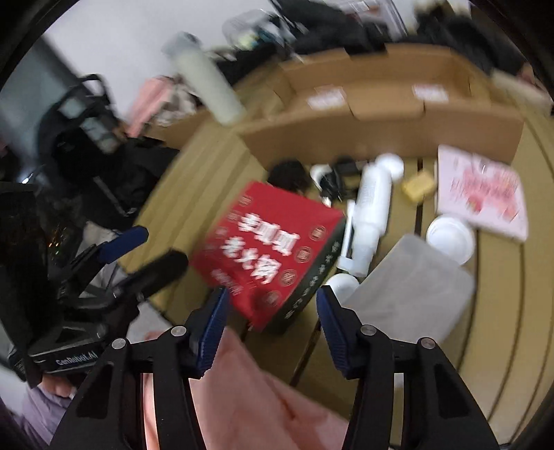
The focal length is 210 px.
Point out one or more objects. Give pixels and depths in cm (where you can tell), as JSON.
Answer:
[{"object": "small yellow block", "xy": [419, 185], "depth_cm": 15.4}, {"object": "translucent container", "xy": [412, 291]}, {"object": "white round lid", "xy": [450, 235], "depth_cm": 11.8}, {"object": "white bottle", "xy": [372, 215], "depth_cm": 15.2}, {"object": "pink packet", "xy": [481, 194]}]

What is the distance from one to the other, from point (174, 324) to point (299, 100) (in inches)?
15.69

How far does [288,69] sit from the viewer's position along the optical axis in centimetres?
29.2

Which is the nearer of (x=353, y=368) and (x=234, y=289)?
(x=353, y=368)

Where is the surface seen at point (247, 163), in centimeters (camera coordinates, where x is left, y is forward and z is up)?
(3.7, 29.7, 10.4)

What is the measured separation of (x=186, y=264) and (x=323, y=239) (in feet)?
0.313

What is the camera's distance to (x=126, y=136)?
32.63 inches

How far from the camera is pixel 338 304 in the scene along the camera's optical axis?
9.4cm

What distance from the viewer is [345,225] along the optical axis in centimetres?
15.8

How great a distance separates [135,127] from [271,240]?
4.339ft

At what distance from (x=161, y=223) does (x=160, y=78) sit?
1206 millimetres

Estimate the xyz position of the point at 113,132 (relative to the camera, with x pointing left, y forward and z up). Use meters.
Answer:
(1.105, 1.035, 0.714)

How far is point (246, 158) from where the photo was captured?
1.002ft

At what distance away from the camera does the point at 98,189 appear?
642 millimetres

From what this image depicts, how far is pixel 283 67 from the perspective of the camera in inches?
11.55

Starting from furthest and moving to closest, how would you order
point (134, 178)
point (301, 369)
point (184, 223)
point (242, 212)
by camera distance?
point (134, 178) → point (184, 223) → point (242, 212) → point (301, 369)

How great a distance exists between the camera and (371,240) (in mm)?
147
